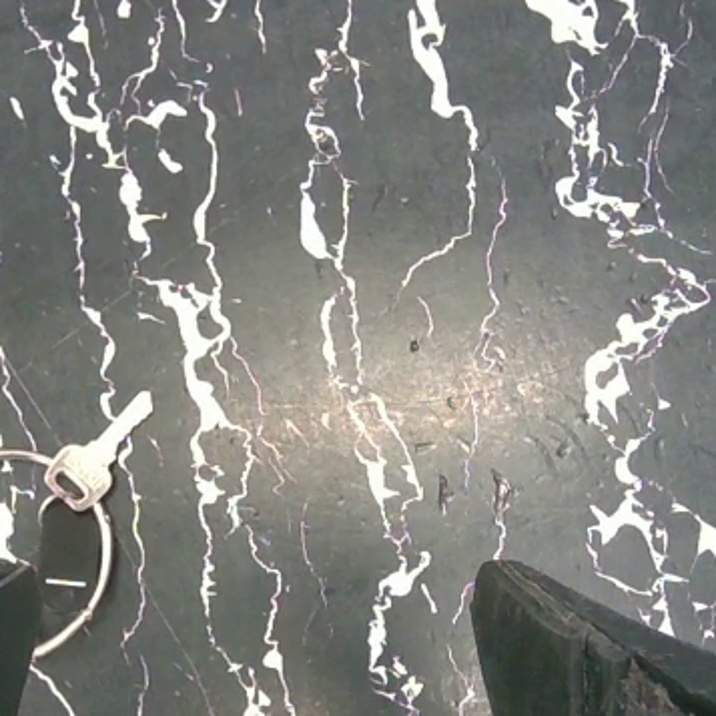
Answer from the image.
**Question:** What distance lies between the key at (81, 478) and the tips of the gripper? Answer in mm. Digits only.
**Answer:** 173

